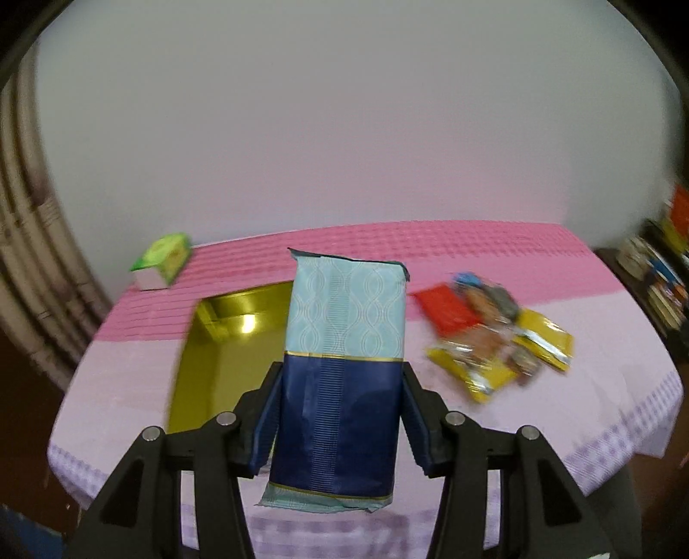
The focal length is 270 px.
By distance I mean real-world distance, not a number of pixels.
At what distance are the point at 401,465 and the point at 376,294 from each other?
0.20 m

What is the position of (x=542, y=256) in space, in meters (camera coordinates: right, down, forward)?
(0.429, -0.084, 0.433)

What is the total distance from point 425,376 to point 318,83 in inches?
20.16

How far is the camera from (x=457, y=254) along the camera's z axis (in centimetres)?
45.4

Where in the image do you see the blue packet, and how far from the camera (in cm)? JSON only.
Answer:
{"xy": [340, 378], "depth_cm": 10.0}

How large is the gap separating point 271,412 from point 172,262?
20.73 inches

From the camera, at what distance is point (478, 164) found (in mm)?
468

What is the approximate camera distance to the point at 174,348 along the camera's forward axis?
0.34 m

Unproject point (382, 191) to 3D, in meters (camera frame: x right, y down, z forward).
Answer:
(0.090, -0.222, 0.522)

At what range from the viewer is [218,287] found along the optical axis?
44.4 cm

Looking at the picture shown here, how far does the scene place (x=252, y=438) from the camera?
0.217ft

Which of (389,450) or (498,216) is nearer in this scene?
(389,450)

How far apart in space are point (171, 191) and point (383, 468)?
65.0 cm

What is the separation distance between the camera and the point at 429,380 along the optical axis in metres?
0.28

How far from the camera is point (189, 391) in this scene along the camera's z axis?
0.26 m

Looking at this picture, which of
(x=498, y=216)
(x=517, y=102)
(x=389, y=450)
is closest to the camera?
(x=389, y=450)

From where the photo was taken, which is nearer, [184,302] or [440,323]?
[440,323]

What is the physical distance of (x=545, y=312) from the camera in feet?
1.07
